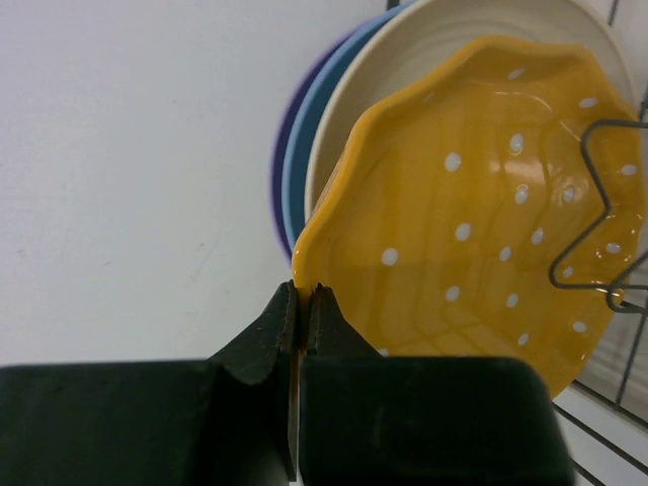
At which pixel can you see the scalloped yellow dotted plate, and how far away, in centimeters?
(476, 203), 15.7 centimeters

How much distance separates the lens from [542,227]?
0.179m

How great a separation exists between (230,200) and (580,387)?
327 millimetres

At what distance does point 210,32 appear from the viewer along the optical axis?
0.340m

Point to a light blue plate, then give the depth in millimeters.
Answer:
[309, 132], 186 millimeters

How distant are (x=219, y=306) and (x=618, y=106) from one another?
36.5cm

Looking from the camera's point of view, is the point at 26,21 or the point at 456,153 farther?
the point at 26,21

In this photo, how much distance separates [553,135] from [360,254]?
0.101m

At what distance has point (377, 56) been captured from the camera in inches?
6.57

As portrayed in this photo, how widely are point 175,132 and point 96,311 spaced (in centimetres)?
18.3

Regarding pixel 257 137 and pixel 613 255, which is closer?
pixel 613 255

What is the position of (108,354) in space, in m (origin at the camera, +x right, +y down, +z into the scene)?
(-0.215, 0.109, 0.386)

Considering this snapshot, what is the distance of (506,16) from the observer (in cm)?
17.6

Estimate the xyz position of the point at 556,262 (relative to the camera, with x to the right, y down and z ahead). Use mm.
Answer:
(110, 9, 190)

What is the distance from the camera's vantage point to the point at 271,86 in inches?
14.65

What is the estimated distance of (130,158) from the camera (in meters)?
0.344

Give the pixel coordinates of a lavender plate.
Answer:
[280,162]

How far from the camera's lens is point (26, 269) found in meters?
0.339

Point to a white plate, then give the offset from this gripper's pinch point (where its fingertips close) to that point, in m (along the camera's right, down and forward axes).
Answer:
(425, 51), offset (0.050, -0.103, 0.024)

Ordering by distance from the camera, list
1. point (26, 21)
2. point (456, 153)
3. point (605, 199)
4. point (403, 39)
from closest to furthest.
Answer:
point (456, 153), point (403, 39), point (605, 199), point (26, 21)

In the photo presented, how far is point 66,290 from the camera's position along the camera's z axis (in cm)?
35.5
